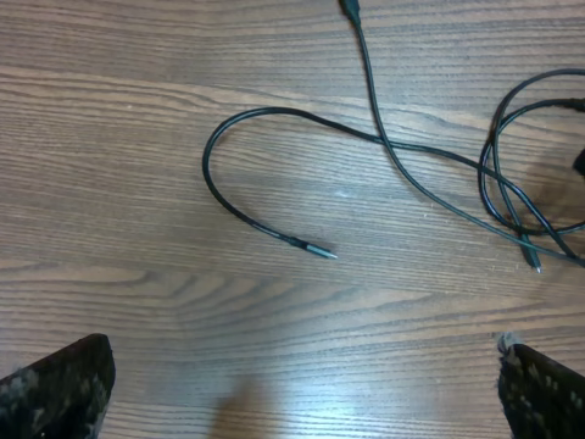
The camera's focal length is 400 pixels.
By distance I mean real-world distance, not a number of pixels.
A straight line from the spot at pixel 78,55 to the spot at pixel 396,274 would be 0.331 metres long.
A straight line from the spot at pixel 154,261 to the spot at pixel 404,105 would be 0.256 metres long.
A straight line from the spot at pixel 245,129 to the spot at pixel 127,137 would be 0.101 metres long.
